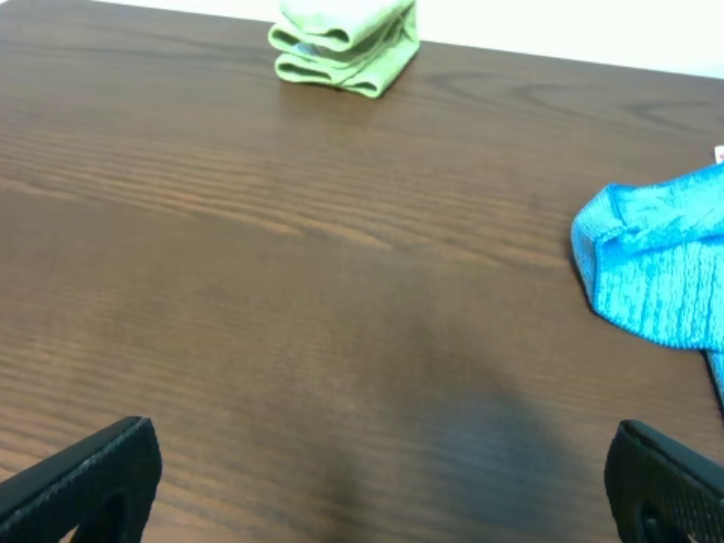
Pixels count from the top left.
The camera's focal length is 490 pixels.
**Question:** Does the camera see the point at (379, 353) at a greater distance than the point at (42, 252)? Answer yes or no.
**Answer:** No

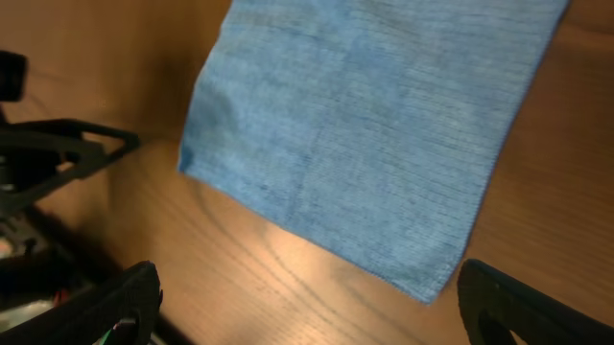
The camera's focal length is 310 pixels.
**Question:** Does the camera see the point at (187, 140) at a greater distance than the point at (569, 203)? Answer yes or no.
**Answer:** Yes

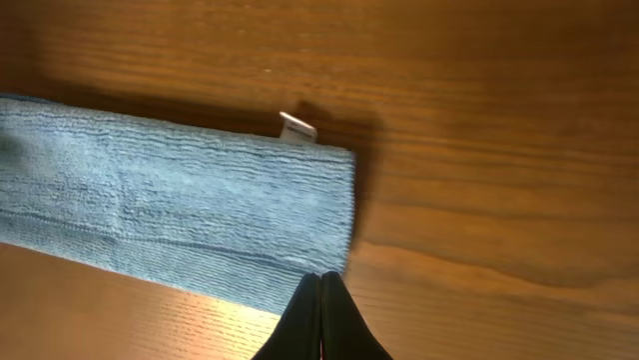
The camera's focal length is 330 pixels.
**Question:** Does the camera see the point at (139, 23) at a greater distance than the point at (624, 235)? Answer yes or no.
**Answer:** Yes

